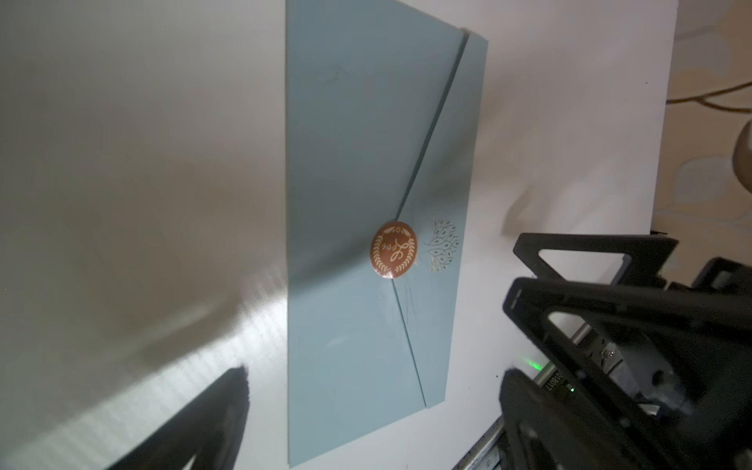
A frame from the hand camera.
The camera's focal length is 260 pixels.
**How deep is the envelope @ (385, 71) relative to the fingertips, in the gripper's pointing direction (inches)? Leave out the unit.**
3.1

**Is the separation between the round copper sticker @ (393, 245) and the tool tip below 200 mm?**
Yes

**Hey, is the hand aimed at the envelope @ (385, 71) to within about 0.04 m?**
No

